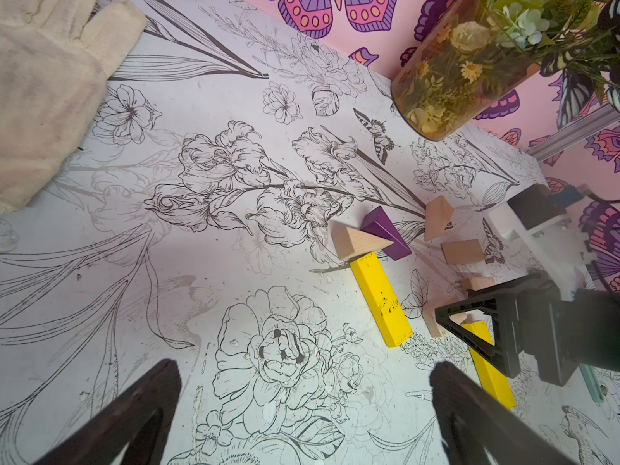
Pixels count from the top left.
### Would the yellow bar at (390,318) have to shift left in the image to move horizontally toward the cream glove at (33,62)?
Yes.

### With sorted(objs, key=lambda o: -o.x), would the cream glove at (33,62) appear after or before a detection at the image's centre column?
After.

